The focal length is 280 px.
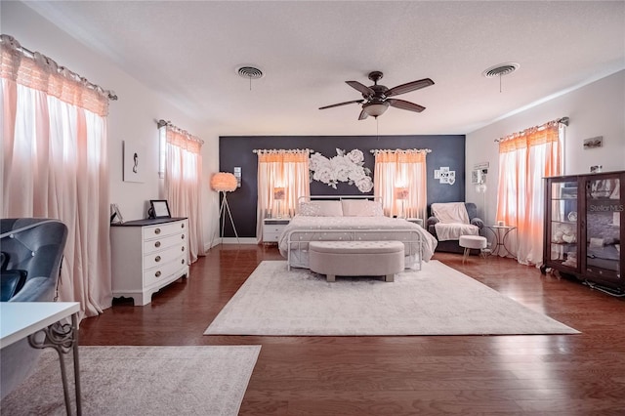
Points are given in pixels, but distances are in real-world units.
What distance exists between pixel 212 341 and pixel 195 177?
343 centimetres

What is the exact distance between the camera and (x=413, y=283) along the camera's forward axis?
134 inches

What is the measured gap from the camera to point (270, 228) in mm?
5941

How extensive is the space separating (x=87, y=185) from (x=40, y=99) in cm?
74

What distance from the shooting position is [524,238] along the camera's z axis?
4.50 metres

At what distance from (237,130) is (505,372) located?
18.3ft

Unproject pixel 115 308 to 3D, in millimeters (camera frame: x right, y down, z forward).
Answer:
(-1941, 988, 2721)

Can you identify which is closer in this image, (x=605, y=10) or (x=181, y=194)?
(x=605, y=10)

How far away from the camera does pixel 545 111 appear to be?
165 inches

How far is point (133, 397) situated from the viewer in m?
1.50

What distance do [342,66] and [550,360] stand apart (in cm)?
303

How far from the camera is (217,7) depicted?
2059 millimetres

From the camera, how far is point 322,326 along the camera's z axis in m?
2.30

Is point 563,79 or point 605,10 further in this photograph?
point 563,79

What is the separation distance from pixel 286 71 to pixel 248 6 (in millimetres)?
1044

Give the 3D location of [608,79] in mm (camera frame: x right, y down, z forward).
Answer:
(3501, -1517, 3258)

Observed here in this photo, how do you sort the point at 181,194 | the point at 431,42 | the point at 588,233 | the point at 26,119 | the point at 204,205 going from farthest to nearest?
the point at 204,205 > the point at 181,194 > the point at 588,233 > the point at 431,42 > the point at 26,119

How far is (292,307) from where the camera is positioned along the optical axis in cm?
270

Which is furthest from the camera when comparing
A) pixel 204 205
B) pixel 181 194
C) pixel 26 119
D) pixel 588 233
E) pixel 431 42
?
pixel 204 205

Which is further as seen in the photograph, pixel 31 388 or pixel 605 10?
pixel 605 10

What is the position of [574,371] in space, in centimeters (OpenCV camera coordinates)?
(163, 102, 171)

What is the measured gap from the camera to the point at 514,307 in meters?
2.66

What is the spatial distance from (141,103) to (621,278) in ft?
19.1
